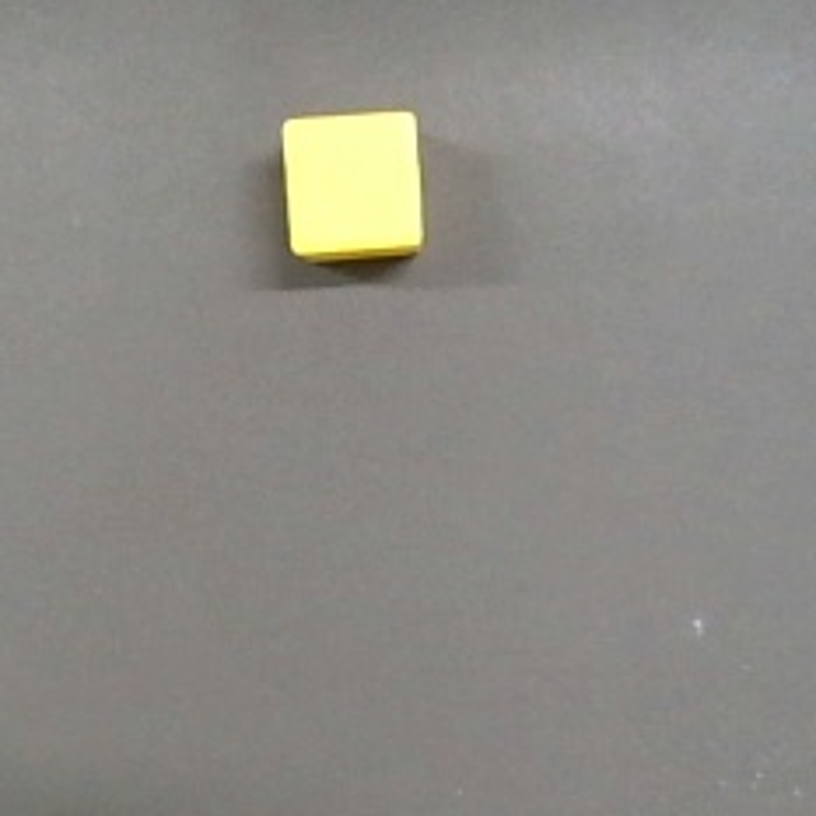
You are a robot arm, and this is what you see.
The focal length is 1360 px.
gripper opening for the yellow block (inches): 2
